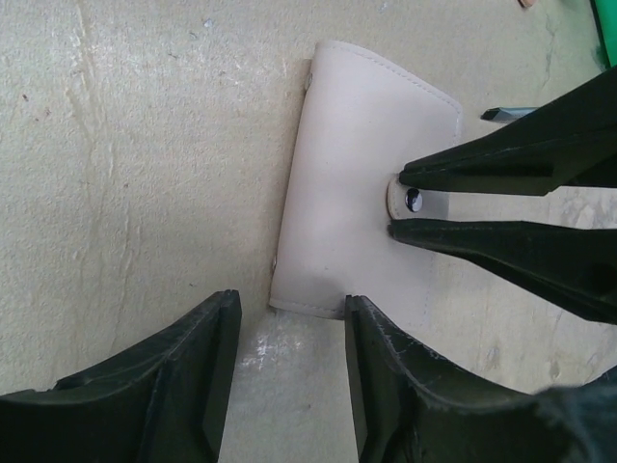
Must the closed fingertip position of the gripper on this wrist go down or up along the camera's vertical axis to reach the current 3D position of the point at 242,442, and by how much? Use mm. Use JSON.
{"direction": "down", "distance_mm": 54}

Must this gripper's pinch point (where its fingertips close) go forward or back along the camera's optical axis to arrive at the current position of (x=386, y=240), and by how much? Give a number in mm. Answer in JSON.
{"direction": "forward", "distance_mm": 18}

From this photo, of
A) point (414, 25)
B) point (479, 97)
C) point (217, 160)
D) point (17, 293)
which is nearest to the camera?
point (17, 293)

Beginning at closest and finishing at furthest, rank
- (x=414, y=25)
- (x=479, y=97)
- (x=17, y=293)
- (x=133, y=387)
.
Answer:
(x=133, y=387)
(x=17, y=293)
(x=414, y=25)
(x=479, y=97)

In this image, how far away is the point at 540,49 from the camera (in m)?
0.272

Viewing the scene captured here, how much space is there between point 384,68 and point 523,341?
0.196 m

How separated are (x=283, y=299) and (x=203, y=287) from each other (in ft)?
0.096

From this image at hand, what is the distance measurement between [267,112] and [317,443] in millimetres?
138

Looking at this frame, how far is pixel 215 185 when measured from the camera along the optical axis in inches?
5.93

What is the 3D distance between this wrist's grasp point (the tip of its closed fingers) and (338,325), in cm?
4.1

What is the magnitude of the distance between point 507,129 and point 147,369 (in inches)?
4.53

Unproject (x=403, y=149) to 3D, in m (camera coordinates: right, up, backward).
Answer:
(0.039, 0.033, -0.170)

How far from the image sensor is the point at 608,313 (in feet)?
0.346

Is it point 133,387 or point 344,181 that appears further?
point 344,181

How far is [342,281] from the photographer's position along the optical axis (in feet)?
0.517

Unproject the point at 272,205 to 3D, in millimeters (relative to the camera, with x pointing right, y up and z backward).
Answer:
(-14, 10, -163)

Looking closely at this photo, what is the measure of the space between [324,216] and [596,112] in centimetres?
8.8

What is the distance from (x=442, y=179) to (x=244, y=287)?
8.4cm

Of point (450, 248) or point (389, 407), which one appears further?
point (450, 248)

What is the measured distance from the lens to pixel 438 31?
217 millimetres

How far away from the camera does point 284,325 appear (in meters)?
0.166

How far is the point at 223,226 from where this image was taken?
0.152 m

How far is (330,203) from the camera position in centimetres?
15.6

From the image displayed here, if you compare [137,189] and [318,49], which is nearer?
[137,189]

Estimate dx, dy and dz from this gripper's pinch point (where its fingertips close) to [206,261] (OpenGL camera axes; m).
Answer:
(-0.030, 0.015, -0.001)

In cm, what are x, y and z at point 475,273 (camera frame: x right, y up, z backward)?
(9.5, -2.4, -23.3)

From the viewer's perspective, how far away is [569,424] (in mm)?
31
